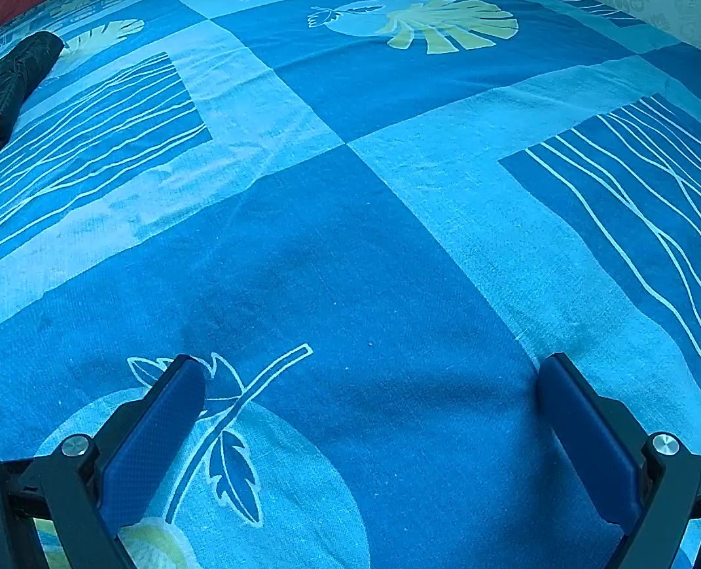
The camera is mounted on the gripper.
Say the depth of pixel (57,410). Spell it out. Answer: Ten centimetres
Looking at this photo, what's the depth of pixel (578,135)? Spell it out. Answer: Fifteen centimetres
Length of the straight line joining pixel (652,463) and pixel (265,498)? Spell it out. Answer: Nine centimetres
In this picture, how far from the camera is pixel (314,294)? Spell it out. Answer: Twelve centimetres
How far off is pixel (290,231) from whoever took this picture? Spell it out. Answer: Thirteen centimetres
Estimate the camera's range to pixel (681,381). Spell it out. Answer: Nine centimetres
